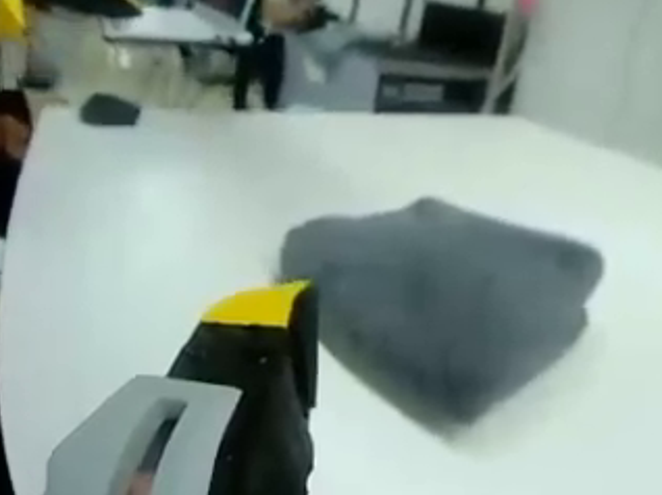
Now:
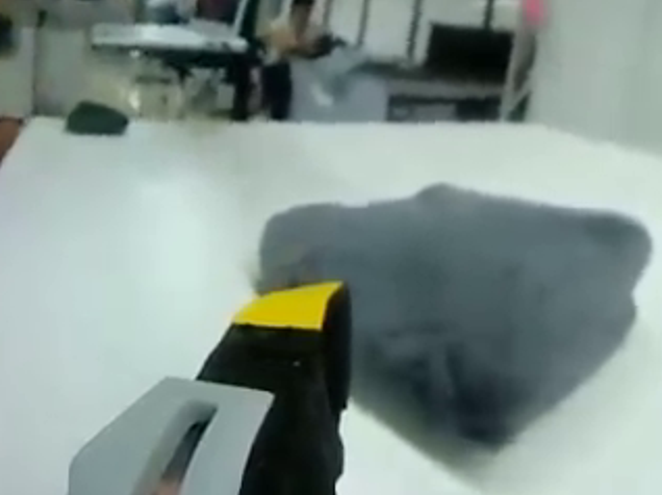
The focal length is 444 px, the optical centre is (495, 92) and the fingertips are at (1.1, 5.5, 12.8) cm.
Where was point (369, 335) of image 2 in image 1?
[378, 334]
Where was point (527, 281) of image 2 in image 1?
[500, 290]
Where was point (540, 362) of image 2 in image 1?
[506, 360]
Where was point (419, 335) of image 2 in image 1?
[416, 332]
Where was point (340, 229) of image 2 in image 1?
[345, 240]
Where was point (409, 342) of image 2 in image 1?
[409, 337]
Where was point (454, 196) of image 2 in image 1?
[441, 209]
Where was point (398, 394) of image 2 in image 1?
[402, 383]
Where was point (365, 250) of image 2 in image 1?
[365, 257]
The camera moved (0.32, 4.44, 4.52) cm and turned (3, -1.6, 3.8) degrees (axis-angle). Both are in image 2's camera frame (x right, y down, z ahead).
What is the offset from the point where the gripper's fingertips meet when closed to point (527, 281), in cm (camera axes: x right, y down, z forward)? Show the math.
In image 1: (500, 290)
Lens distortion: too large to triangulate
Estimated depth ≈ 19.8 cm
Right of the camera ≈ 1.5 cm
Down from the camera ≈ 9.1 cm
Offset = (right, down, depth) - fingertips = (1.5, 9.1, 19.8) - (1.1, 5.5, 12.8) = (0.4, 3.6, 7.0) cm
Is that point where the fingertips would close? no
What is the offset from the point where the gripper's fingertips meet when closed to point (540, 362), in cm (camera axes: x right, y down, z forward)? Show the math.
In image 1: (506, 360)
Lens distortion: too large to triangulate
Estimated depth ≈ 15.0 cm
Right of the camera ≈ 1.8 cm
Down from the camera ≈ 10.6 cm
Offset = (right, down, depth) - fingertips = (1.8, 10.6, 15.0) - (1.1, 5.5, 12.8) = (0.7, 5.1, 2.2) cm
Is that point where the fingertips would close? no
